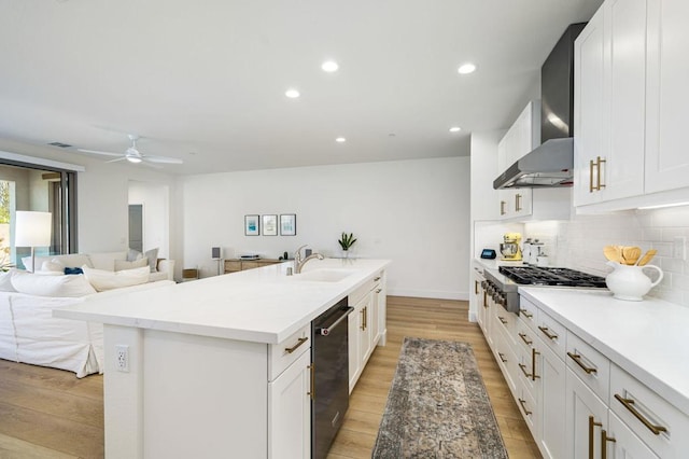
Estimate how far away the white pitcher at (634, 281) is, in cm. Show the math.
Opposite edges: (605, 277), (661, 281)
Real size ≈ 29.0 cm
Size in the image = √((661 - 605)² + (281 - 277)²) = 56 px
Focal length ≈ 300 px
Distance = focal length · real size / size in the image = 300 · 29.0 / 56 = 155.4 cm
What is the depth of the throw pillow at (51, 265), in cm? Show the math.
Opposite edges: (41, 264), (64, 267)
Real size ≈ 31.6 cm
Size in the image = √((64 - 41)² + (267 - 264)²) = 23 px
Distance = focal length · real size / size in the image = 300 · 31.6 / 23 = 412.2 cm
